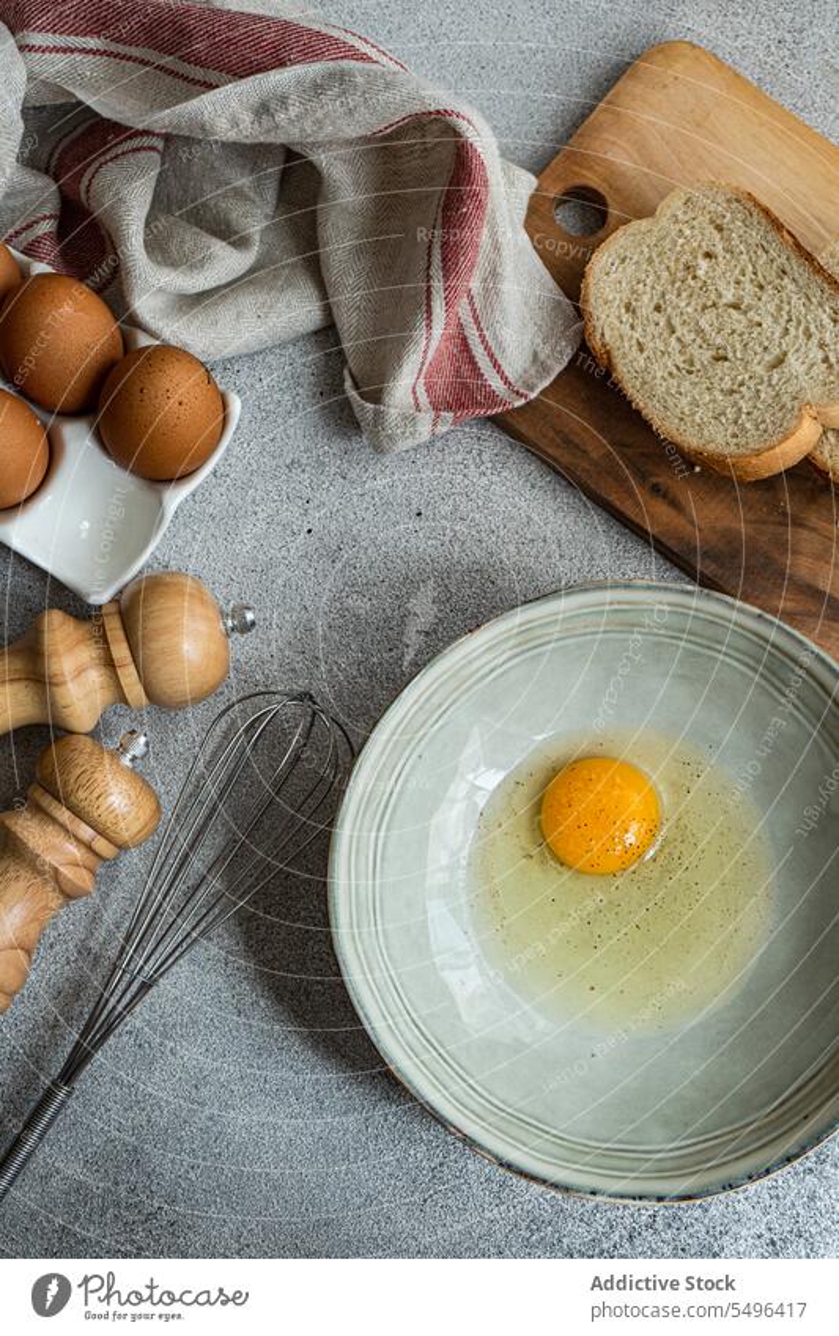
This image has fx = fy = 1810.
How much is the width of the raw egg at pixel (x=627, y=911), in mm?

roughly 100 mm

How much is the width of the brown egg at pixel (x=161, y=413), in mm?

roughly 44 mm

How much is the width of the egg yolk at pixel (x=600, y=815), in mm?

roughly 39 mm

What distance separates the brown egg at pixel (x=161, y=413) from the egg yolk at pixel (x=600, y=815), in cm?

roughly 19.3 cm

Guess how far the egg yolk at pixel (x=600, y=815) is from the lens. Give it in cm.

roughly 59.2 cm

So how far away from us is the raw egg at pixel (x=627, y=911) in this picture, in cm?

roughly 60.9 cm

